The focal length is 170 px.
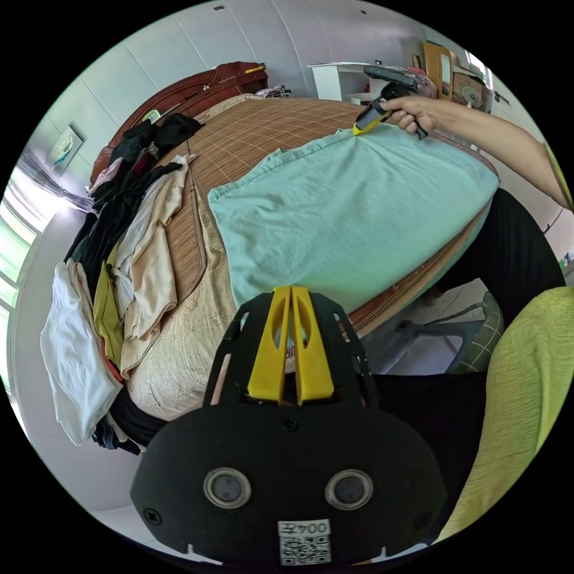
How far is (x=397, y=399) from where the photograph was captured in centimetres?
18.7

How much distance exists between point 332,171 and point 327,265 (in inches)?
11.62

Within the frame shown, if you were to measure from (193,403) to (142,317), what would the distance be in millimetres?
244

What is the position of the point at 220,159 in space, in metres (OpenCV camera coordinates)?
(-0.303, -0.585, 0.571)

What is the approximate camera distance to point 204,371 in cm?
23.6

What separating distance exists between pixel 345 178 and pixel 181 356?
0.497 metres

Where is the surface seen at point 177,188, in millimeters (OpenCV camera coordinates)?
(-477, -447, 544)

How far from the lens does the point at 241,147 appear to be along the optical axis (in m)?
0.572

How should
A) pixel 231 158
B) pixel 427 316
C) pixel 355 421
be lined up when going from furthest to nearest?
pixel 427 316 → pixel 231 158 → pixel 355 421

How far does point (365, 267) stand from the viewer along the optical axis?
22.5cm

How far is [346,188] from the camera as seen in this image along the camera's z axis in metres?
0.307

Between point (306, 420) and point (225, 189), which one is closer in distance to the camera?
point (306, 420)

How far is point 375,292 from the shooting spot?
21.4 cm

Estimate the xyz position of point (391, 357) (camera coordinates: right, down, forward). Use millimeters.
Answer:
(499, 313, 701)

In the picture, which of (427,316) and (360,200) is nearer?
(360,200)

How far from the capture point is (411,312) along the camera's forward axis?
2.948 feet

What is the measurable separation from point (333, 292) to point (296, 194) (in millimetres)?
253

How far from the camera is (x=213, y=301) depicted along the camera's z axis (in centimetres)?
28.0

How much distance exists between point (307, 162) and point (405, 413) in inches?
23.43

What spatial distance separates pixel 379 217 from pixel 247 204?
0.284 metres

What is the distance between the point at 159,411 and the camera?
26.6cm

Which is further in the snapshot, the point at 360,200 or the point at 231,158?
the point at 231,158

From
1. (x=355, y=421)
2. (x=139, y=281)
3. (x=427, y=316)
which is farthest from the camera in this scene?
(x=427, y=316)
